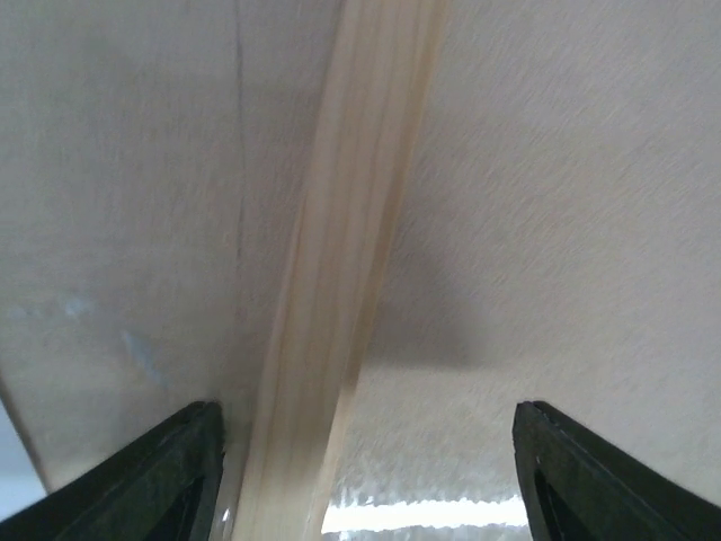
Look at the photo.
Q1. Along the viewing direction, how far away is the wood strip at (386, 40) (centimeters)? Round it.
A1. 9

Q2. In the robot's wrist image, does the tool tip move up or down to aim at the wood strip at (386, 40)?
A2. up

